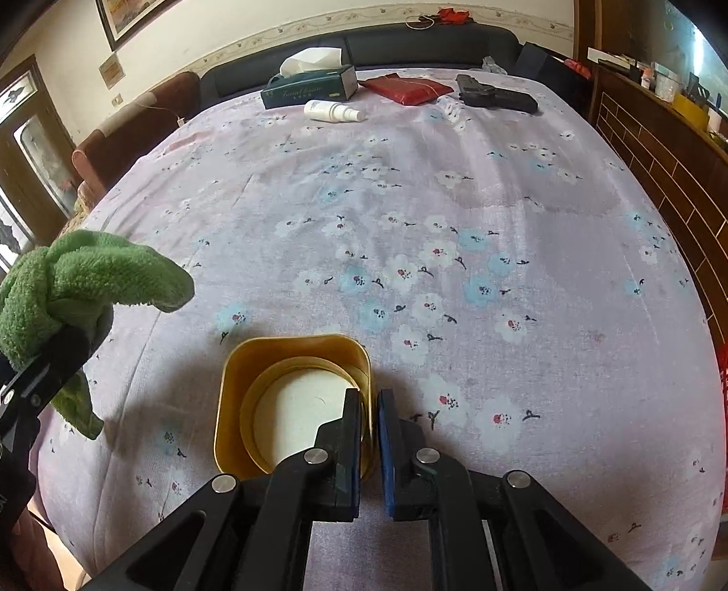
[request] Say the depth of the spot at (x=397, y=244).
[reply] 18.7 cm
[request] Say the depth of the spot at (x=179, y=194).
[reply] 30.3 cm
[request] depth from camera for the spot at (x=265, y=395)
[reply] 12.3 cm
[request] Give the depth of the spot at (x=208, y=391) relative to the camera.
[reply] 14.4 cm
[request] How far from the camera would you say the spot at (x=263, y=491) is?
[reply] 6.1 cm
